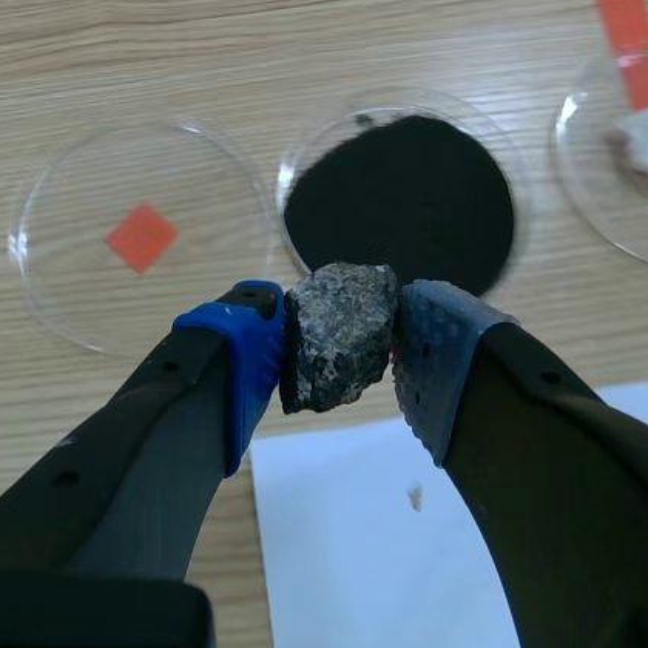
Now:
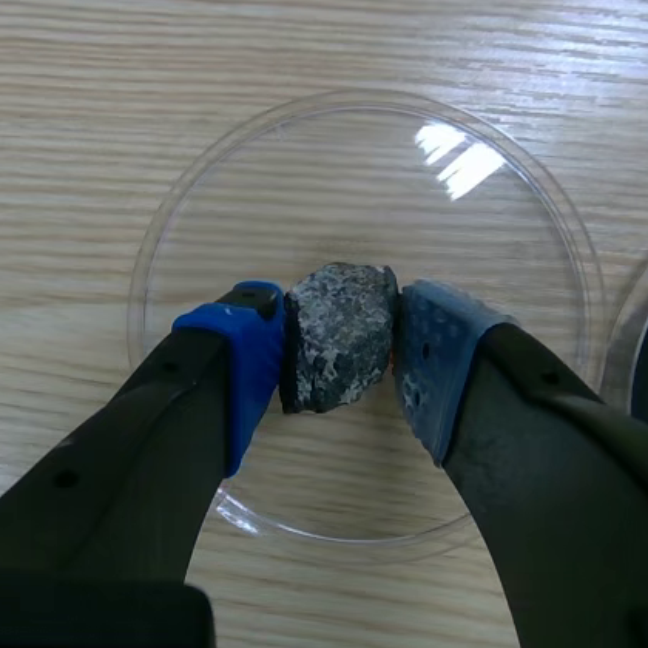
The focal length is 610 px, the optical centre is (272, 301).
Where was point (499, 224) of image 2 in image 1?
[214, 160]
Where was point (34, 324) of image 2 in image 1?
out of view
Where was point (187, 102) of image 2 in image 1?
[30, 138]
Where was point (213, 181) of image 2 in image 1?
[51, 173]
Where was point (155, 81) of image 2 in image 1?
[10, 131]
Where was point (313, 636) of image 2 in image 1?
hidden
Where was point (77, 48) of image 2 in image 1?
out of view
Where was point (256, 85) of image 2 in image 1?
[68, 122]
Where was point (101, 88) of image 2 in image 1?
out of view
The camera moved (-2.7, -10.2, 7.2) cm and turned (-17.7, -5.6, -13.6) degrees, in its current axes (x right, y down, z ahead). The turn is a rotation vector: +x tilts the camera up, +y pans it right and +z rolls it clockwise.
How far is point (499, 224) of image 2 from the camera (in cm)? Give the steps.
Same point in image 1: (214, 160)
Lens distortion: small
Without the rotation = (214, 160) rotated by (17.7, 5.6, 13.6) degrees = (334, -63)
Parallax in y = -63 - 224 = -287 px
Pixels from centre = -63 - 301 = -364 px
Depth = (focal length × move down - pixels from centre × move ahead) / parallax = (610 × (-10.2) - (-364) × 7.2) / (-287) = (-6222 - (-2620.8)) / (-287) = -3601.2 / (-287) = 12.5 cm
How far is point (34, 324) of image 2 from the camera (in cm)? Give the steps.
Same point in image 1: out of view, so can't triangulate
Depth ≈ 13.3 cm
